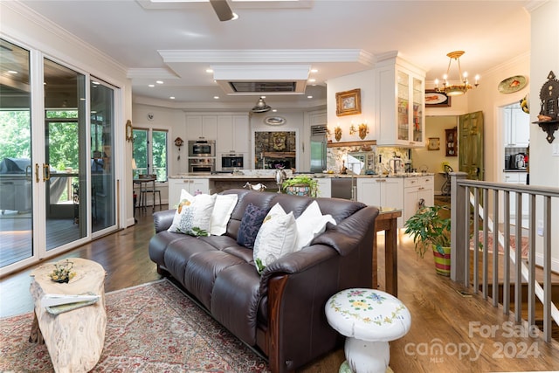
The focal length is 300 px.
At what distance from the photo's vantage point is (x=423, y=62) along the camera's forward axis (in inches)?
202

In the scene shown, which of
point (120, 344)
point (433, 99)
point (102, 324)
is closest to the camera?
point (102, 324)

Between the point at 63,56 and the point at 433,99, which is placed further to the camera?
the point at 433,99

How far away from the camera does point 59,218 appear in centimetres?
390

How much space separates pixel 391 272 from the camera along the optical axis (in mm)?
2297

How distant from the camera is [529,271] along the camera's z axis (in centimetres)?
200

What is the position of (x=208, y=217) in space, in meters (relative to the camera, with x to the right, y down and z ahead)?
(-0.67, 0.30, 2.80)

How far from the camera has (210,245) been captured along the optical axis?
8.09ft

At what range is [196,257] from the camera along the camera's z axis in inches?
86.2

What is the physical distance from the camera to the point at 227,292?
1724 mm

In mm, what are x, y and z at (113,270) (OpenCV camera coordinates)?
(-1744, 883, 3145)

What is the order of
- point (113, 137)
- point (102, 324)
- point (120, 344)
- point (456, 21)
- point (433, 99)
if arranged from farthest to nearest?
point (433, 99), point (113, 137), point (456, 21), point (120, 344), point (102, 324)

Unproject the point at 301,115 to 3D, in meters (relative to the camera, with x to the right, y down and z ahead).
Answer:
(0.64, -2.03, 8.58)

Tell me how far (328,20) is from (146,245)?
149 inches

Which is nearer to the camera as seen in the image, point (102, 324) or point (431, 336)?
point (102, 324)

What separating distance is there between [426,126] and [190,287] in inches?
368

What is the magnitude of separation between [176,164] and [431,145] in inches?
306

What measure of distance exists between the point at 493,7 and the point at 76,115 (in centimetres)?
538

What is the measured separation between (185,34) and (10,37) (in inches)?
72.1

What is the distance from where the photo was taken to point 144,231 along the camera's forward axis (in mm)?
4996

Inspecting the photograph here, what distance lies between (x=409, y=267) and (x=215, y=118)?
266 inches

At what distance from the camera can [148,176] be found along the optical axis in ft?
25.0
